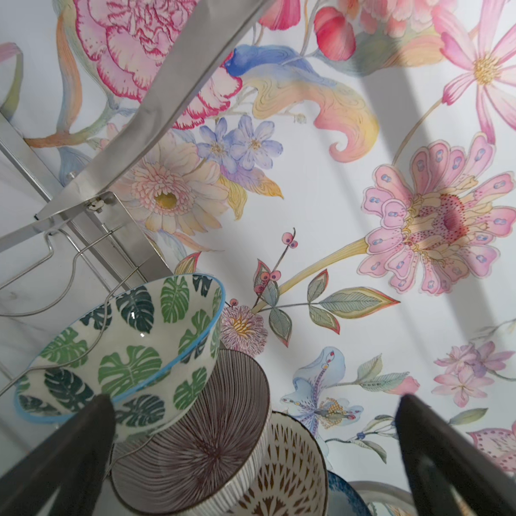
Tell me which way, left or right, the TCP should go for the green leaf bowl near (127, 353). Left, as far as I can tell.
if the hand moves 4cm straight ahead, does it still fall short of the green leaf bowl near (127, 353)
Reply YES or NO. YES.
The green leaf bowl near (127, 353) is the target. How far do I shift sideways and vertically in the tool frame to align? Go 9.3cm left and 7.9cm down.
